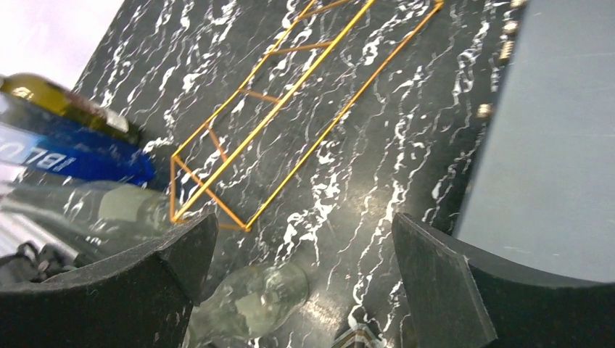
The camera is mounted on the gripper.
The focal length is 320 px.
* **L/R of the blue bottle marked BLU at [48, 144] w.r.t. gripper:** left
* **forward reach from the fingertips to the blue bottle marked BLU:** 21 centimetres
